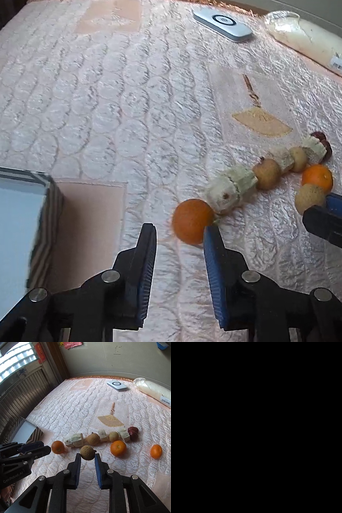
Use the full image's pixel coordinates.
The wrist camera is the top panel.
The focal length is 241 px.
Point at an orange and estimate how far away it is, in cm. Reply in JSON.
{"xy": [192, 221], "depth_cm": 16.4}
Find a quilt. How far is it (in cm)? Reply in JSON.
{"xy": [103, 96], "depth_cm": 23.7}
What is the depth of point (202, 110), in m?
0.252
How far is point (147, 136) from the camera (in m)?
0.221
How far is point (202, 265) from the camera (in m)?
0.173
